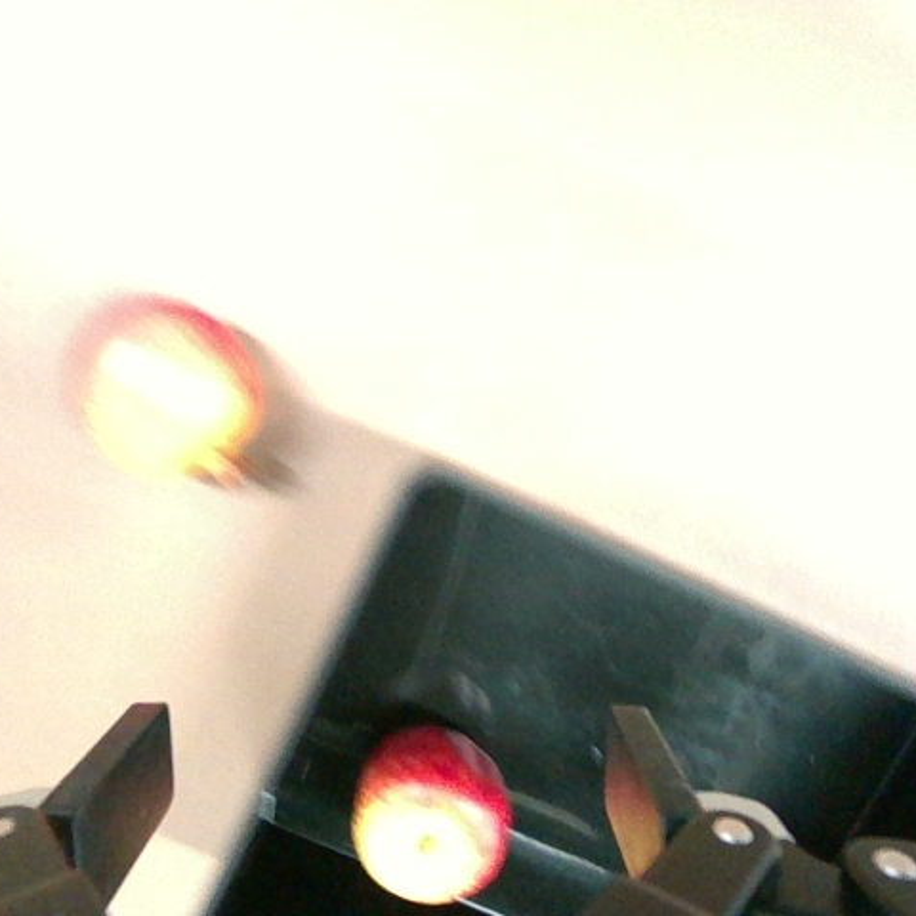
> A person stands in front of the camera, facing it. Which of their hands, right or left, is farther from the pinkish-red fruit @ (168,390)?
Left.
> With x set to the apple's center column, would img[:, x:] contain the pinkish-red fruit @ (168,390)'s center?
No.
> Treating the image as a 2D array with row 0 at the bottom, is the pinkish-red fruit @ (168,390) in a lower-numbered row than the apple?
No.
